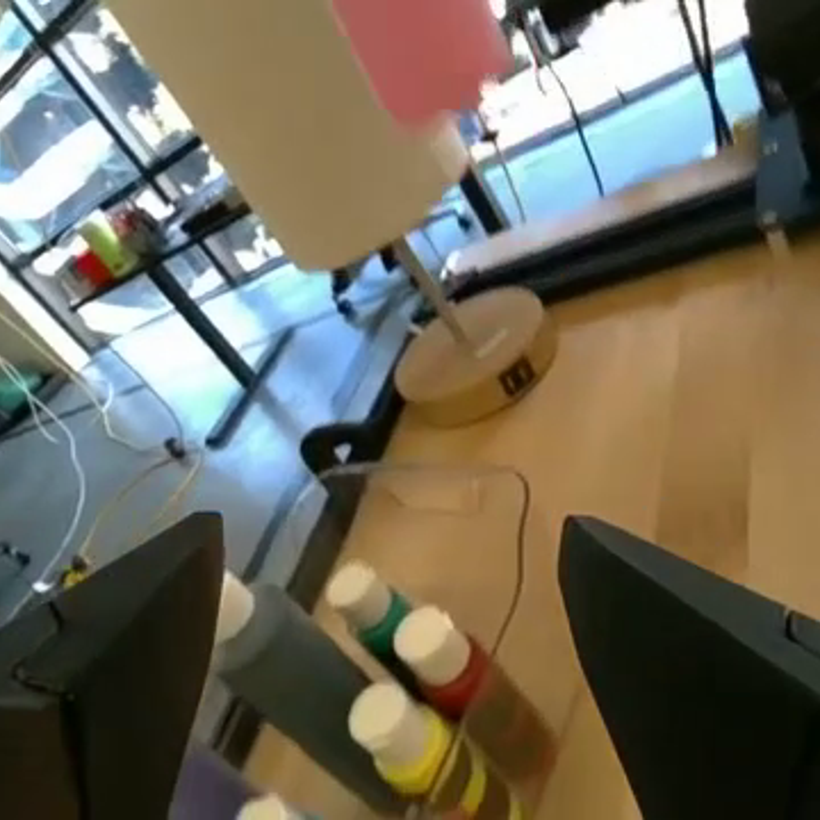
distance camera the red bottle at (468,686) Around 321 mm.
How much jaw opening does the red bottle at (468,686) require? That'd be about 30 mm.
